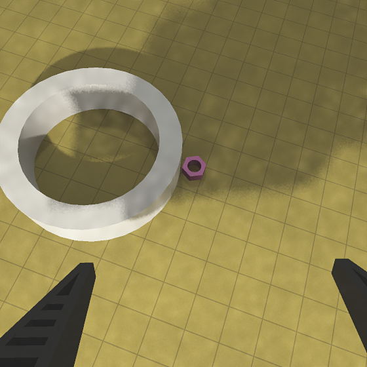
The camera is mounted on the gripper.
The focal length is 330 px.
Input: Give me the depth of the nut near 193,162.
Output: 7.9 inches.
Input: Judging from the image, how far is the nut near 193,162 from pixel 212,26?
Output: 4.7 inches.
Input: is pixel 92,29 closer than 20 inches to the camera
Output: Yes.
Input: What is the distance between the camera and pixel 212,26?
Output: 9.9 inches.
Input: Between pixel 323,73 and pixel 319,365, which is at greater depth?
Output: Pixel 323,73.
Input: From the camera's point of view, which is nearer: pixel 8,298 or pixel 58,102?
Output: Pixel 8,298.
